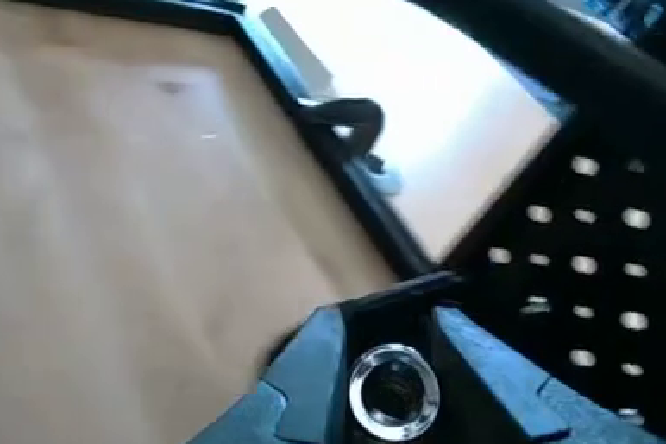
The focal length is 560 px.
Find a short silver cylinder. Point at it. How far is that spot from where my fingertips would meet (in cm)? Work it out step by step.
Where the fingertips would meet: at (391, 333), depth: about 10.9 cm
Short silver cylinder: at (392, 431), depth: about 9.1 cm
Forward = object depth - fingertip depth = 9.1 - 10.9 = -1.8 cm
Right of the fingertips: about -0.2 cm
Down from the fingertips: about 1.3 cm
Total distance = sqrt(forward^2 + right^2 + down^2) = sqrt((-1.8)^2 + (-0.2)^2 + 1.3^2) = 2.2 cm
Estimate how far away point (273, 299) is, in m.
0.309
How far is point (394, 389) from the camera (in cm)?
9.4
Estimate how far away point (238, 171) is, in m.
0.371
